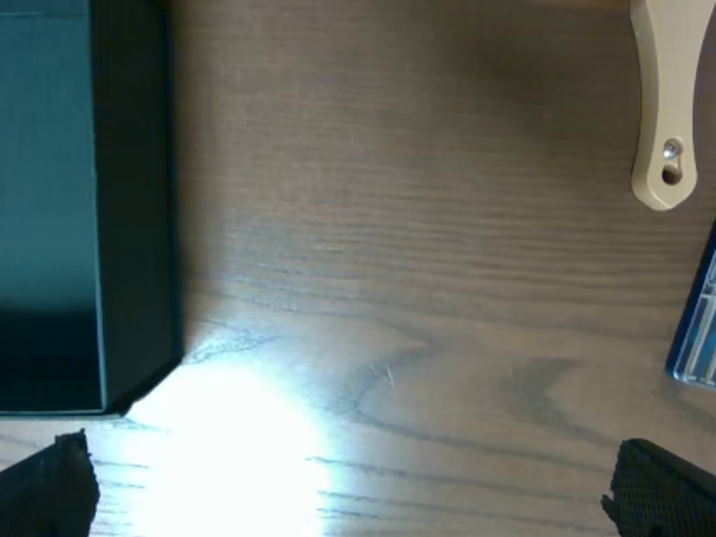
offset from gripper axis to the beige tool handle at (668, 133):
right 15 cm / up 3 cm
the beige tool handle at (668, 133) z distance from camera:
26 cm
